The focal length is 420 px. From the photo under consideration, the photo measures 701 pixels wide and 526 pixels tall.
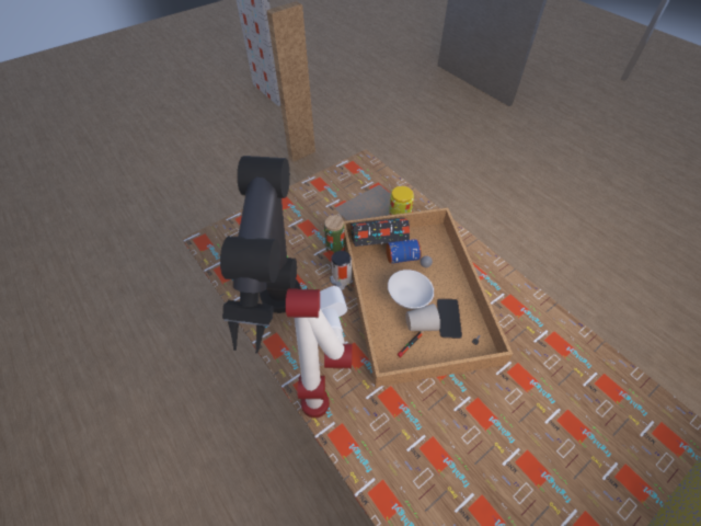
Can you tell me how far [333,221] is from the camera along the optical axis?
1430 mm

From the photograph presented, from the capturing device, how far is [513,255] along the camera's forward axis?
2510 millimetres

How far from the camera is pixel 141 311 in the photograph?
229.0 cm

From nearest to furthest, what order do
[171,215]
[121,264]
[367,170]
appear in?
[367,170] < [121,264] < [171,215]

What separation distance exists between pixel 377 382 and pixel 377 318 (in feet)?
0.76

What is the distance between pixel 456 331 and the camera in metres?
1.32

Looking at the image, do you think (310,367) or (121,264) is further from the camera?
(121,264)

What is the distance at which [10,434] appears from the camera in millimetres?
1900

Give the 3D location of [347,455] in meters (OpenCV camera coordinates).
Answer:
(-0.007, 0.509, 1.111)

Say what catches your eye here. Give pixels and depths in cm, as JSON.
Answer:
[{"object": "bowl", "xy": [411, 289], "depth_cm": 138.0}, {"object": "can", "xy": [342, 266], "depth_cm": 134.9}, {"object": "cup", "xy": [423, 319], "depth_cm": 127.2}]

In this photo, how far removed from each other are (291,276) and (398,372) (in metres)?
0.42

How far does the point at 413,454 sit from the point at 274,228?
71.5 centimetres

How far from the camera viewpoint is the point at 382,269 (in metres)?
1.48

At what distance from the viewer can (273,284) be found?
127.5 cm

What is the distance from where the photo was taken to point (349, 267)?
1380 mm

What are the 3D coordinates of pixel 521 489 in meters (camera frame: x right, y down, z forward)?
(0.433, 0.571, 1.060)

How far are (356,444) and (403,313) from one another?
432mm

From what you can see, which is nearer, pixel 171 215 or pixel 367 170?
pixel 367 170
